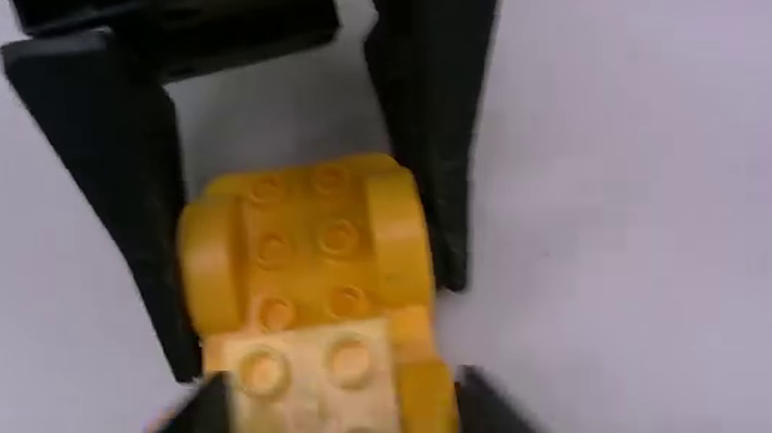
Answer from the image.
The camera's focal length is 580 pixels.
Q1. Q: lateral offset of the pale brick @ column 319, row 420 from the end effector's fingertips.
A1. Left by 5 mm

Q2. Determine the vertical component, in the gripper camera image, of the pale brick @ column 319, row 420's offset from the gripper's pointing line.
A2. Down by 9 mm

